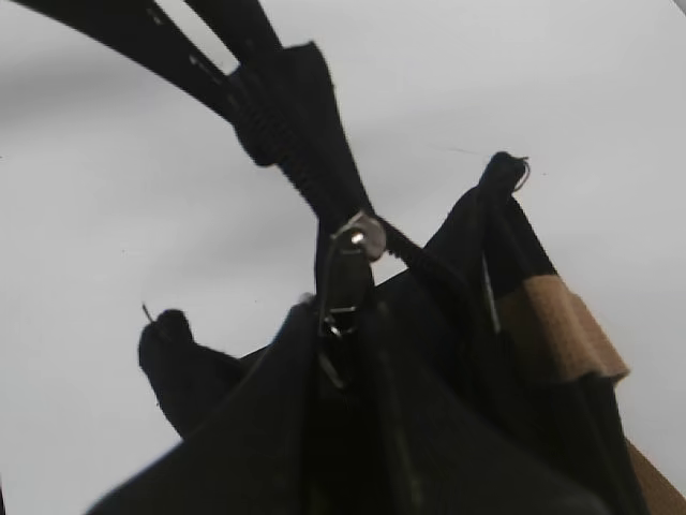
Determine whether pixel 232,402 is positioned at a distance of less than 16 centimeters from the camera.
yep

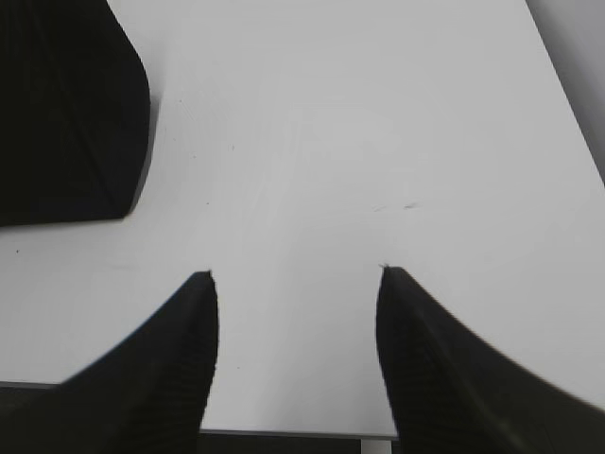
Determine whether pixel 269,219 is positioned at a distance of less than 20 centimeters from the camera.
nope

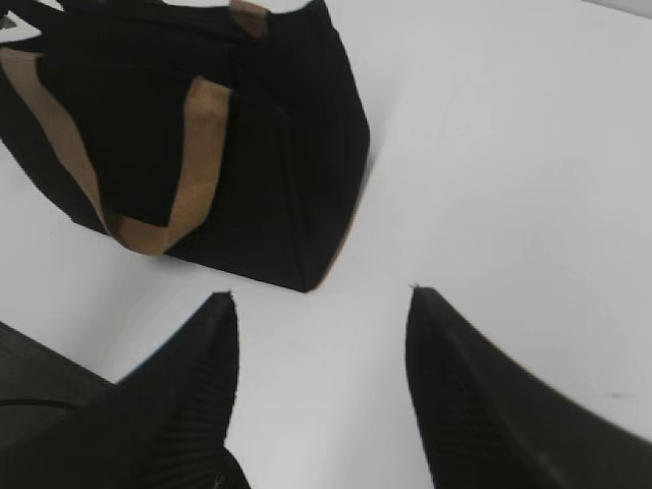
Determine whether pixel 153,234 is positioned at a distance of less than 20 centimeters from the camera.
nope

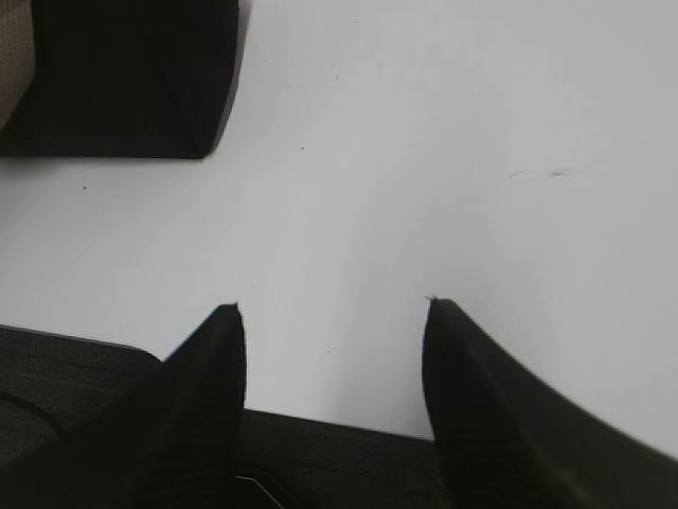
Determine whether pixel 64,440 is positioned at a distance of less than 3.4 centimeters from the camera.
nope

